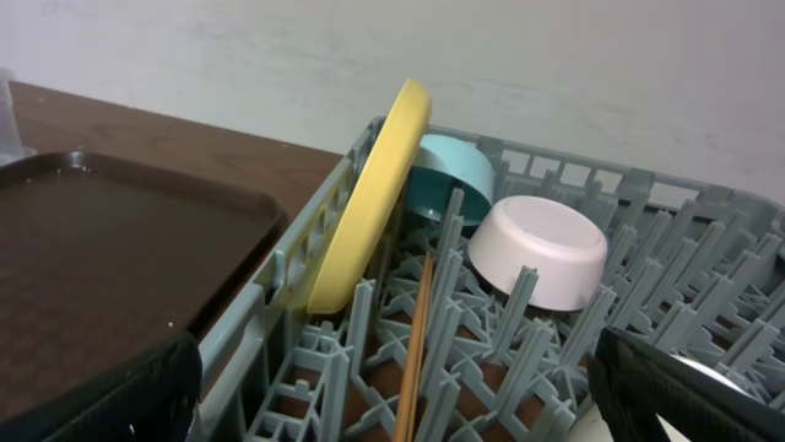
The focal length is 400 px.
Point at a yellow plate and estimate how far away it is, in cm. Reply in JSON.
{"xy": [390, 158], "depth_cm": 23.4}
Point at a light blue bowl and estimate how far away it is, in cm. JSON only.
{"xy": [450, 165], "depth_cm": 35.5}
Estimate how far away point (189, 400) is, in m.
0.088
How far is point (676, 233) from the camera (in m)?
0.472
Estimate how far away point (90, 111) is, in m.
0.628
